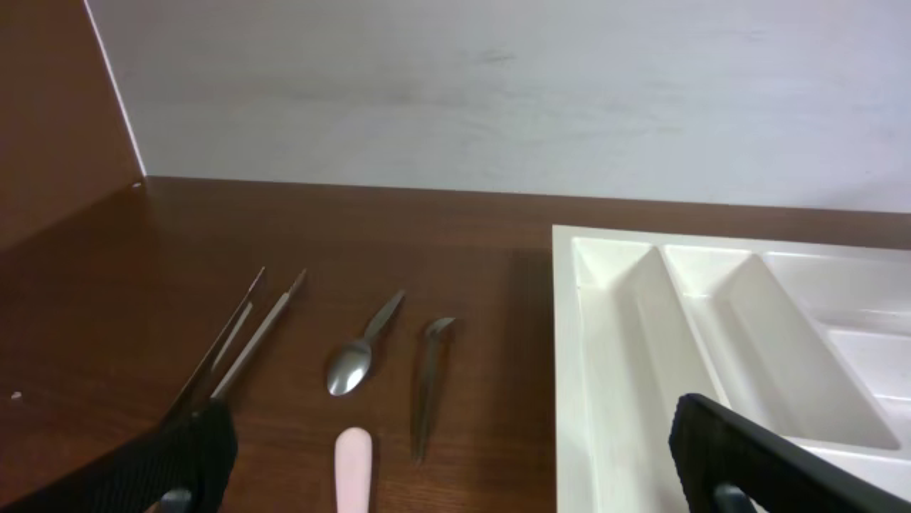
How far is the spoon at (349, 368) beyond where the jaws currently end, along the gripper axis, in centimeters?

about 19.4 centimeters

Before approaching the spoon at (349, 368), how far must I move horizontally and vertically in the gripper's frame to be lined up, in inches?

3.0 inches to the left / 5.8 inches down

